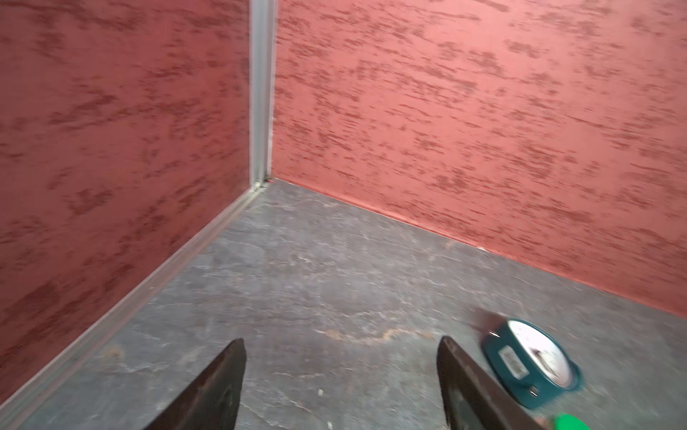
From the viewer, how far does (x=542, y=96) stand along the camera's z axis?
0.405m

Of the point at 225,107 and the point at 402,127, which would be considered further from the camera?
the point at 402,127

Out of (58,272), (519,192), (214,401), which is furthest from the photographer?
(519,192)

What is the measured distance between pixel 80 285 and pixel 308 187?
431 mm

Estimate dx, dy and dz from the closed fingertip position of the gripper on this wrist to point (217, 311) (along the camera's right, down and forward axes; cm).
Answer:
(-15.8, 6.8, 21.8)

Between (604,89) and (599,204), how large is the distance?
20.4 cm

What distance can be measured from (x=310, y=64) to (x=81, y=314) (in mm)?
498

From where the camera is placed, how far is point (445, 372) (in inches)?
3.49

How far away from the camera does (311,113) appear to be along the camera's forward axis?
523 millimetres

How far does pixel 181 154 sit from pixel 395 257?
398 millimetres

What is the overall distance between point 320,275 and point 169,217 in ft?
0.834

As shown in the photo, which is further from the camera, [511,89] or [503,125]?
[503,125]

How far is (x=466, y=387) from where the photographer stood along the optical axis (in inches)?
2.94

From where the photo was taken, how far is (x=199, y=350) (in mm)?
275

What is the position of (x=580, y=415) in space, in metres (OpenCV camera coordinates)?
(0.310, 0.244, 0.312)

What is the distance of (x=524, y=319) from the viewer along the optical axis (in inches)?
16.43

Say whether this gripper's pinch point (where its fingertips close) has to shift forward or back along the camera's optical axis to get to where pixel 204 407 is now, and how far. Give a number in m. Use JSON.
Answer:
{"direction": "back", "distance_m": 0.027}

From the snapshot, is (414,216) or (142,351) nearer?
(142,351)

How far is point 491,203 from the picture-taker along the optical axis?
0.518 metres

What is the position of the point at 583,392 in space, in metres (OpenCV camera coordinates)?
(0.337, 0.233, 0.336)

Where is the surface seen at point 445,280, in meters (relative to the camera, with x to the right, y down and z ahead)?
(0.193, 0.115, 0.448)

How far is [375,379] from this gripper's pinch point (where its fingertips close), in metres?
0.244

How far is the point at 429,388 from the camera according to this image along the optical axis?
298 millimetres

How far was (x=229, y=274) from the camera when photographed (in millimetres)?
358

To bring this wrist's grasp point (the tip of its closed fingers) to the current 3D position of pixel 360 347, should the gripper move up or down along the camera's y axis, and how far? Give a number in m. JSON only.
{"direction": "down", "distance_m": 0.113}

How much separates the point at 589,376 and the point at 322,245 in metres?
0.447

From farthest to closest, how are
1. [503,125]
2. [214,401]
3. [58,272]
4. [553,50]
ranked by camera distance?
[503,125]
[553,50]
[58,272]
[214,401]
